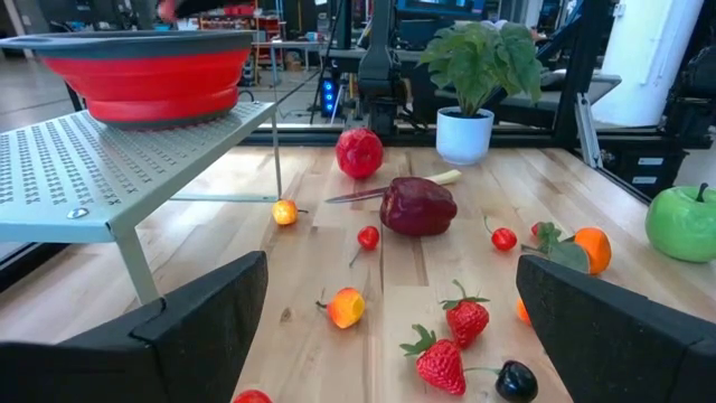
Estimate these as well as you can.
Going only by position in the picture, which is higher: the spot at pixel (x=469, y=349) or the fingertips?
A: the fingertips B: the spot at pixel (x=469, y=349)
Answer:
A
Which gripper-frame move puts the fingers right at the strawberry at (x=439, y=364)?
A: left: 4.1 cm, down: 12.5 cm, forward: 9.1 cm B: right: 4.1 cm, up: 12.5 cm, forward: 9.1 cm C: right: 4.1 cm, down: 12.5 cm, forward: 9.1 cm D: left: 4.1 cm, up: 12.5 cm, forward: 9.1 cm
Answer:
C
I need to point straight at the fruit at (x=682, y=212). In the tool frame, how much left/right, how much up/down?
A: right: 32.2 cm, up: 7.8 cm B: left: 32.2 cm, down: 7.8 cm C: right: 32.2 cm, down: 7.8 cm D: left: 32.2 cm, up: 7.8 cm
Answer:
C
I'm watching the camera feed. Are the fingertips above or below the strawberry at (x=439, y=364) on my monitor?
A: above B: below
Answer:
A
